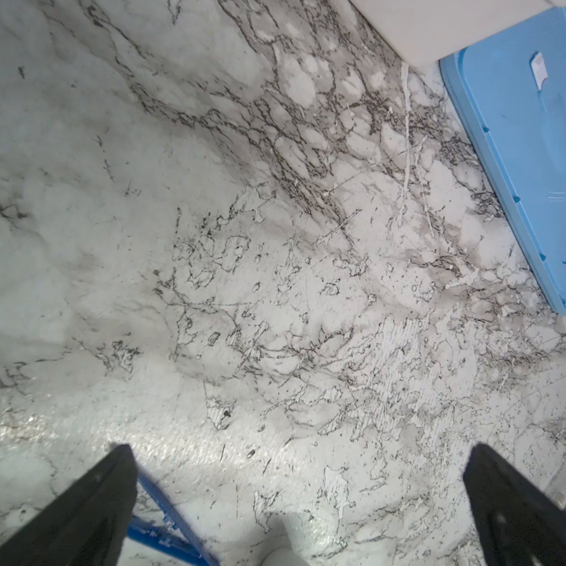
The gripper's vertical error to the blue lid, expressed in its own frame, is 2 inches up.
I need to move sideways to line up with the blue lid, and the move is 11 inches to the right.
